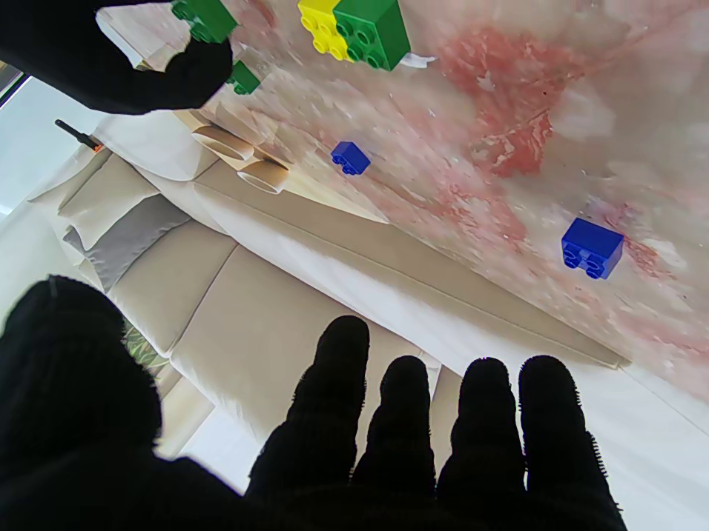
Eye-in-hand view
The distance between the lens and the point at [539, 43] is 7 in.
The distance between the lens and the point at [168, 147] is 34 in.
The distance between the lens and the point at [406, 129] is 12 in.
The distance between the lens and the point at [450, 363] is 19 in.
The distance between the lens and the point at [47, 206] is 35 in.
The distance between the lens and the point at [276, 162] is 28 in.
